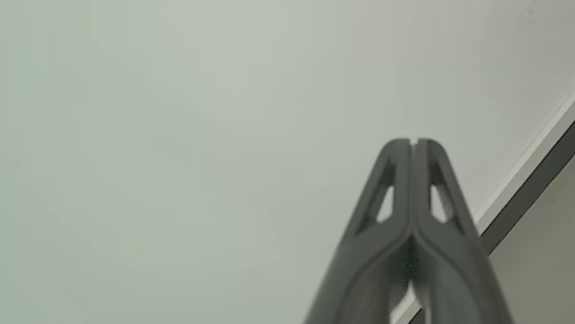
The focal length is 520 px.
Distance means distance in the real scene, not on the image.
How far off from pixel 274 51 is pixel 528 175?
41.9 cm

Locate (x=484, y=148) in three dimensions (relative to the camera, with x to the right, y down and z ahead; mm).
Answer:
(286, -17, 722)

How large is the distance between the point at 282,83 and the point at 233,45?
7.7 centimetres

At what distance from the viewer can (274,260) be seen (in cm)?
85.6

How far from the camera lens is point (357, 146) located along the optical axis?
737mm

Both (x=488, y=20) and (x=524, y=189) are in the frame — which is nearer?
(x=488, y=20)

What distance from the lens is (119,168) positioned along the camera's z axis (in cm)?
78.9

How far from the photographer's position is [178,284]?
2.938ft

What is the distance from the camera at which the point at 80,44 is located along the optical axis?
69.9cm

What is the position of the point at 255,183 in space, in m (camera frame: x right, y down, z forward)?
(-0.043, 0.030, 0.784)

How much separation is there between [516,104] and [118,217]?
60.2cm

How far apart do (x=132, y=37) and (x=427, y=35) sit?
367 millimetres

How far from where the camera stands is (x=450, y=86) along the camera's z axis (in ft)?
2.22

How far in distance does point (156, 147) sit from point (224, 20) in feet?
0.69

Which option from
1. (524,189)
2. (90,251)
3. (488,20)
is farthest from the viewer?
(90,251)

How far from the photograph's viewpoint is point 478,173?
29.28 inches

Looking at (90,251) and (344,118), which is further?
(90,251)

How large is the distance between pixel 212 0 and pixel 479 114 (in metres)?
0.38

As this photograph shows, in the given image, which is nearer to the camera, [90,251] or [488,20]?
[488,20]

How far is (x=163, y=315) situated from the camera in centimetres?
93.2

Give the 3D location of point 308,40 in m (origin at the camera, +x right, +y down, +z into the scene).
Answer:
(0.025, -0.156, 0.663)

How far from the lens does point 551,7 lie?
0.60m

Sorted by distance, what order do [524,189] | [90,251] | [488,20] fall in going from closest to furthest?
[488,20]
[524,189]
[90,251]
